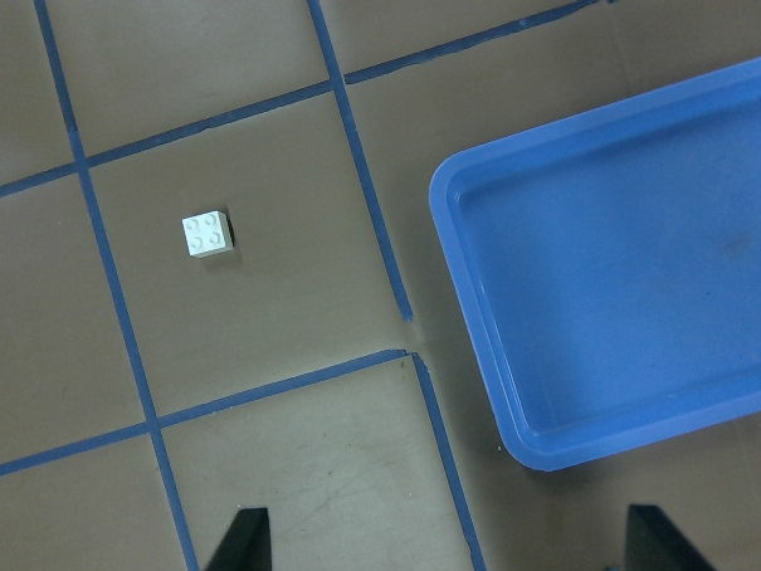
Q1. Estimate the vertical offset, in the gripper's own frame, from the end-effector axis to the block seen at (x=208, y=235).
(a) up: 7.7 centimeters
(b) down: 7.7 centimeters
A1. a

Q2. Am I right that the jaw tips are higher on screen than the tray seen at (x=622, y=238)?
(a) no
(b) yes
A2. a

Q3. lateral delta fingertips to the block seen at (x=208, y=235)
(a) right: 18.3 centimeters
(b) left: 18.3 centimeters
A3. b

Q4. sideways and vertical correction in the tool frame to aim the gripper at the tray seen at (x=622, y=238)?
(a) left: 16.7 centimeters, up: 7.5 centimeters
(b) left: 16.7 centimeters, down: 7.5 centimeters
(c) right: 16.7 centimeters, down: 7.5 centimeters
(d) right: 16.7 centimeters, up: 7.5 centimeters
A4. d

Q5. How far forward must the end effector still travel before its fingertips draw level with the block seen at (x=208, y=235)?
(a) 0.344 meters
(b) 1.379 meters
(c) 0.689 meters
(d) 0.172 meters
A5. a

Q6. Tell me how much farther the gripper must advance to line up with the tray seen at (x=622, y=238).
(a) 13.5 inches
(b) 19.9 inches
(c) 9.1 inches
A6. a

